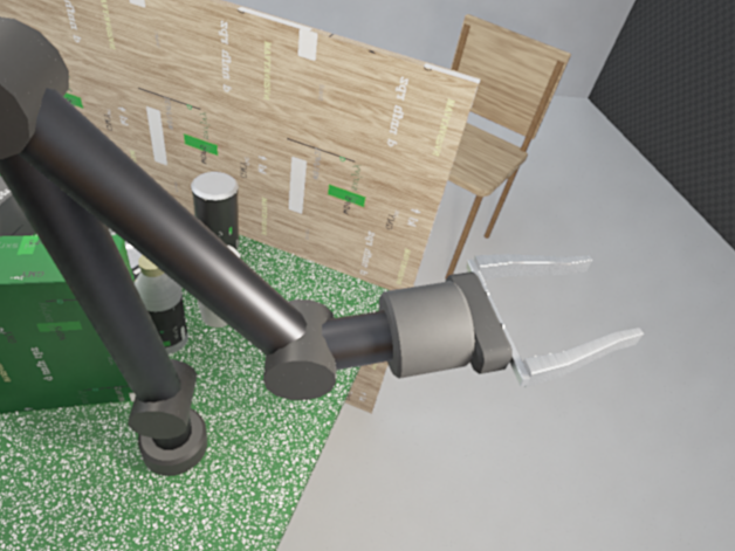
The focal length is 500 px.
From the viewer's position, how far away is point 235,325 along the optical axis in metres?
0.36

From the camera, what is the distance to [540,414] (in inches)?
66.85

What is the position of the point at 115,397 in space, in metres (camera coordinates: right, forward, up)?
(-0.300, 0.603, -0.145)

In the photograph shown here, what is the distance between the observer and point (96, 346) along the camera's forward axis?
0.53 metres

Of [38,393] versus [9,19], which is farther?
[38,393]

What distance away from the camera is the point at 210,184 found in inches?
29.23

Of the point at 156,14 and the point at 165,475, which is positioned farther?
the point at 156,14

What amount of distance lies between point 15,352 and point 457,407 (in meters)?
1.37

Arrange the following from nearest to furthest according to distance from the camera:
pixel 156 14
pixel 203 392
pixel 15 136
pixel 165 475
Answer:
1. pixel 15 136
2. pixel 165 475
3. pixel 203 392
4. pixel 156 14

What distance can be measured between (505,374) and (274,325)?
1566 millimetres

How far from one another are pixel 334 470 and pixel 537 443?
664 millimetres

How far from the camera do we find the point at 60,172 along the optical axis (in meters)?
0.29

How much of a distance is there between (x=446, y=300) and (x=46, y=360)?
429 millimetres

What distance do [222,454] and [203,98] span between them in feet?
2.50

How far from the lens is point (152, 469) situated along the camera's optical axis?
1.811 ft

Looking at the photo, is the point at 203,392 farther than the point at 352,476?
No

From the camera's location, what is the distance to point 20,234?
75.4 centimetres

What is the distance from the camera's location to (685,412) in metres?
1.80

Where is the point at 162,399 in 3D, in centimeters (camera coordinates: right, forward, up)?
(-19.4, 47.9, -11.7)

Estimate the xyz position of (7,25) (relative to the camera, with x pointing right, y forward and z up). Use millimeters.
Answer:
(-196, 276, 137)

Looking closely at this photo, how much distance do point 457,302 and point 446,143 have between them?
1.995 feet

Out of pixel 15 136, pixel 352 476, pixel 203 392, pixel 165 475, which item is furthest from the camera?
pixel 352 476

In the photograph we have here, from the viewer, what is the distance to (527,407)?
171.0 centimetres
